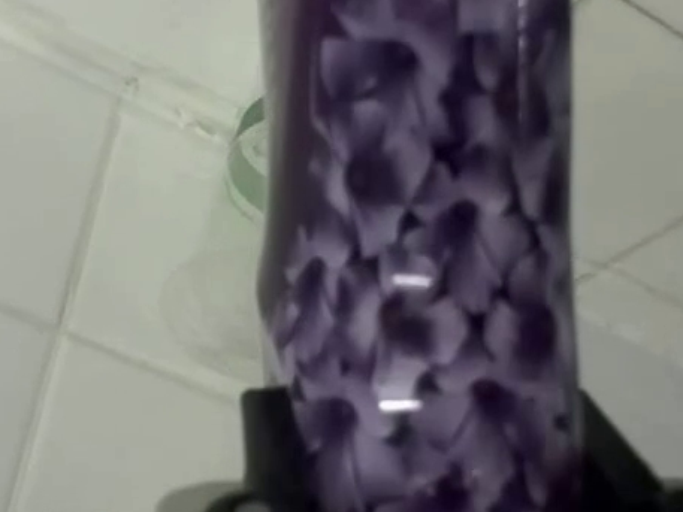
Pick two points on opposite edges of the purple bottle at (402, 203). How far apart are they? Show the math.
Physical size ≈ 3.8 cm
Opposite edges: (270, 206), (566, 200)
Size in pixels = sqrt((566 - 270)^2 + (206 - 200)^2) = 296 px
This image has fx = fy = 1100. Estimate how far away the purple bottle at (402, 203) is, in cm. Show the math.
Depth = focal length * physical size / size in pixels = 1100 * 3.8 / 296 = 14.1 cm
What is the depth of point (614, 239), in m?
0.457
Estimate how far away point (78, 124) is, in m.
0.405
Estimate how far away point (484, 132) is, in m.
0.136
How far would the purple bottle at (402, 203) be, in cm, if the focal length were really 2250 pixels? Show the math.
Depth = focal length * physical size / size in pixels = 2250 * 3.8 / 296 = 28.9 cm
